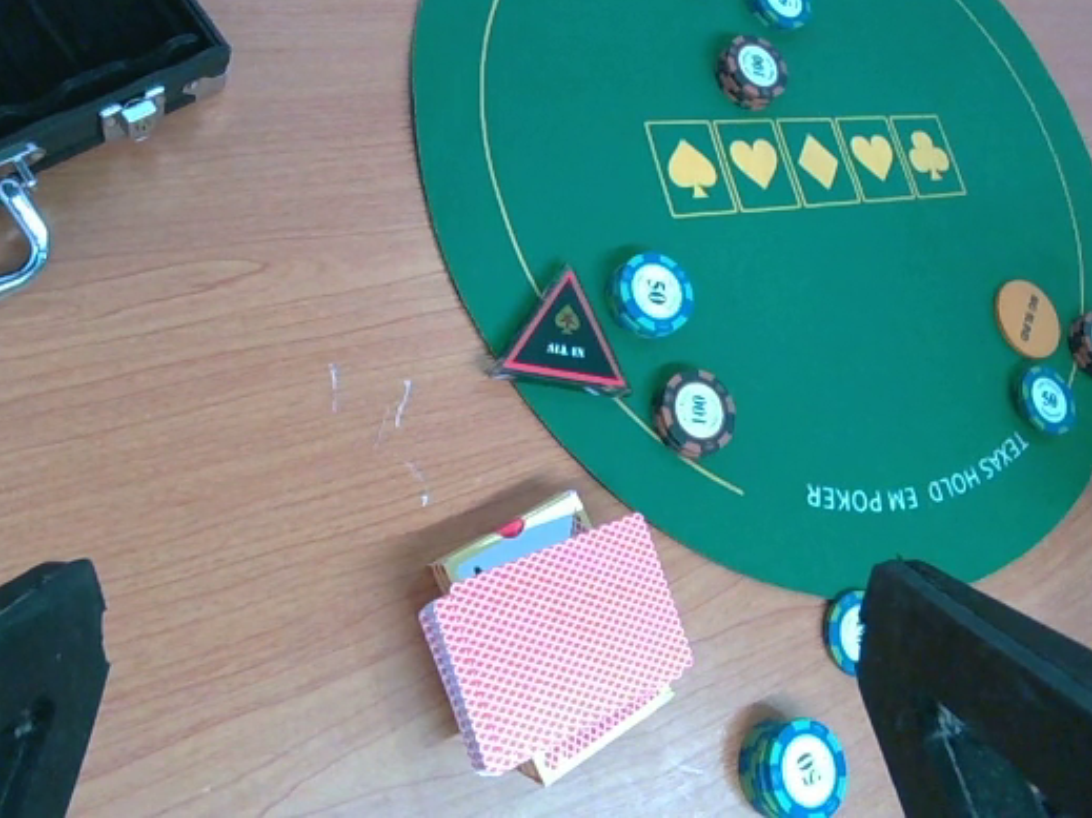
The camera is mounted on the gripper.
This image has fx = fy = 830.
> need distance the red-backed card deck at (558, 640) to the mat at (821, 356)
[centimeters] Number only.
22.1
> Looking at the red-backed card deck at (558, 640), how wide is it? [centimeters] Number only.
9.5
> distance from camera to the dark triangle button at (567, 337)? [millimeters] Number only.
372
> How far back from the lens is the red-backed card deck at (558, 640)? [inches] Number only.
12.1
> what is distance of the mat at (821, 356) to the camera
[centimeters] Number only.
43.3
